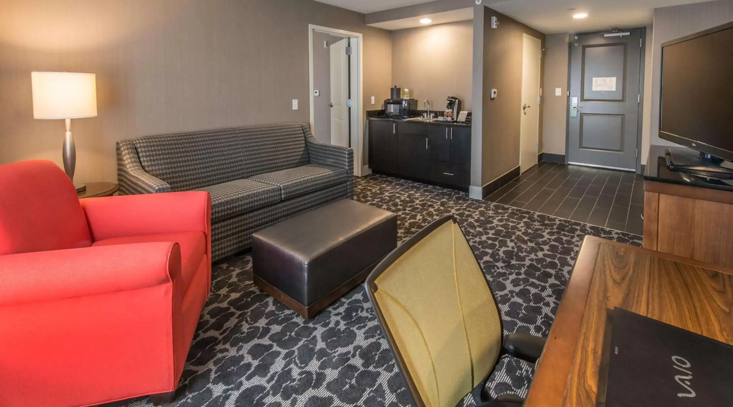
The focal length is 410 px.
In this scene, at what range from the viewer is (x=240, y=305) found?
2494 millimetres

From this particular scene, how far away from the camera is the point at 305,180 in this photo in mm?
3672

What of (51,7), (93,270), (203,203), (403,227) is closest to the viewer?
(93,270)

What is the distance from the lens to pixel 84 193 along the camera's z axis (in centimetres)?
274

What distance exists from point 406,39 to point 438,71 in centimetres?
70

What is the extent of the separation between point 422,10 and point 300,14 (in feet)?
4.90

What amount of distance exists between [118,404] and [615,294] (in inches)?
72.9

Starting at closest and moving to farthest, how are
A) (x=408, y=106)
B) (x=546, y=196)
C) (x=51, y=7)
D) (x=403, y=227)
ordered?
1. (x=51, y=7)
2. (x=403, y=227)
3. (x=546, y=196)
4. (x=408, y=106)

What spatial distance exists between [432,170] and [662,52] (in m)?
2.92

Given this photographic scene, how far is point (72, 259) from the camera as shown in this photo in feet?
4.66

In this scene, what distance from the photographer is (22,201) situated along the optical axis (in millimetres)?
1785

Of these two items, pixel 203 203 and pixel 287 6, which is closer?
pixel 203 203

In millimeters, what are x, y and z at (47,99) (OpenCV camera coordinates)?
(-1931, -629, 2510)

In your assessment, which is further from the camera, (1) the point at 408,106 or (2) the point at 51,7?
(1) the point at 408,106

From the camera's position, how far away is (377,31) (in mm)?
5852

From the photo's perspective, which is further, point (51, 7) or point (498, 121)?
point (498, 121)

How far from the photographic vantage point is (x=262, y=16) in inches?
164

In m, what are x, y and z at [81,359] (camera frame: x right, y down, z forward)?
(-1.04, 0.57, 1.52)

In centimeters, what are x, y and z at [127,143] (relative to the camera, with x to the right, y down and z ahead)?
(-184, -46, 320)

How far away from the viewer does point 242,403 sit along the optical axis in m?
1.71

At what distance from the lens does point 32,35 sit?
9.19 feet

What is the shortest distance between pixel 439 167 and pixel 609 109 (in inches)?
118

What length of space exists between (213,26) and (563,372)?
399cm
